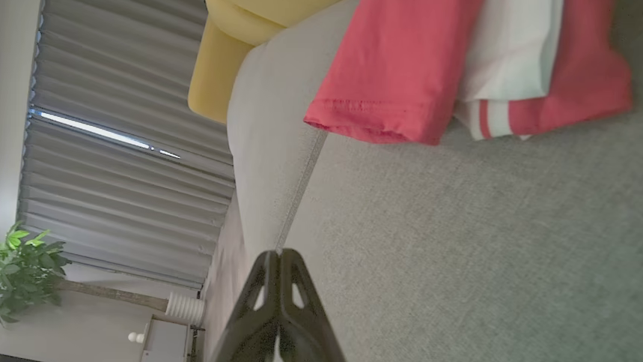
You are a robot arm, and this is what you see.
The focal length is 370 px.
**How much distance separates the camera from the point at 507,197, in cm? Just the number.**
17

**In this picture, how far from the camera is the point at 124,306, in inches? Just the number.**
130

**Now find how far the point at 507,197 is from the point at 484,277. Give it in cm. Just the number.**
4

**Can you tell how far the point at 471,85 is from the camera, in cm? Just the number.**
17

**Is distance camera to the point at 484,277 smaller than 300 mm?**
yes

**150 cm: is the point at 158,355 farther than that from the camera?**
yes

